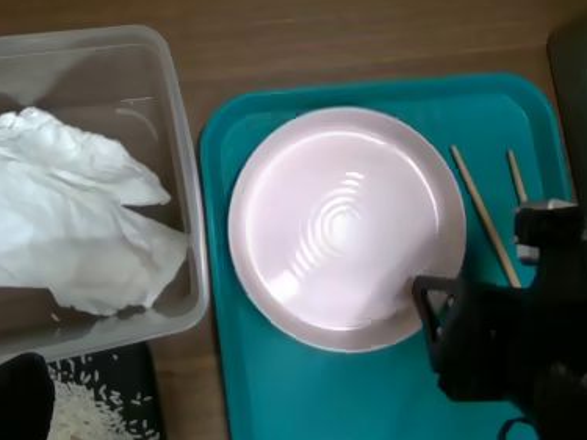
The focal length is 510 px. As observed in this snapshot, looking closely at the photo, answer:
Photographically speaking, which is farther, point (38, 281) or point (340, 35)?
point (340, 35)

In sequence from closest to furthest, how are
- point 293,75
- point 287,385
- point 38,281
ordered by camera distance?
1. point 38,281
2. point 287,385
3. point 293,75

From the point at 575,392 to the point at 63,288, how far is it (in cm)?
34.0

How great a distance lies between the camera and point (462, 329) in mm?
301

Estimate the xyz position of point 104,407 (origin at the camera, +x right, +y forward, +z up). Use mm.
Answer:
(-134, 364, -133)

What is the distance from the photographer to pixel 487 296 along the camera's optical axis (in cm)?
30.5

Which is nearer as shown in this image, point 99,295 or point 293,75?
point 99,295

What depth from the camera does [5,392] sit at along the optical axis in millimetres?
81

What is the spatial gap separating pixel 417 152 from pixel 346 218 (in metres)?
0.077

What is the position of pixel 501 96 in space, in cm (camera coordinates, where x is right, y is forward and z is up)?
(18.5, 44.5, 11.0)

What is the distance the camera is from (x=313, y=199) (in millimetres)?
403

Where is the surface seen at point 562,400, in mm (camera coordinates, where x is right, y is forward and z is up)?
(47, 89, -31)

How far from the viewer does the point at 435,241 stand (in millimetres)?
408

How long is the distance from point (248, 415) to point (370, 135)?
0.768ft

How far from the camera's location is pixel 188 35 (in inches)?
16.18

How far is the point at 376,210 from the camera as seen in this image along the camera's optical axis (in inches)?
16.10

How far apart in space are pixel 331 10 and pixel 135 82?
0.182 m

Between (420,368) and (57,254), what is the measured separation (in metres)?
0.287

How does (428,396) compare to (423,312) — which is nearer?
(423,312)

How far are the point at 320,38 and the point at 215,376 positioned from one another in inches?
11.32

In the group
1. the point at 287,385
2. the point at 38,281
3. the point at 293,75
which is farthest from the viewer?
the point at 293,75

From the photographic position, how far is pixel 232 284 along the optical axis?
0.390 m

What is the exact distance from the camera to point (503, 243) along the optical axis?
1.409 ft
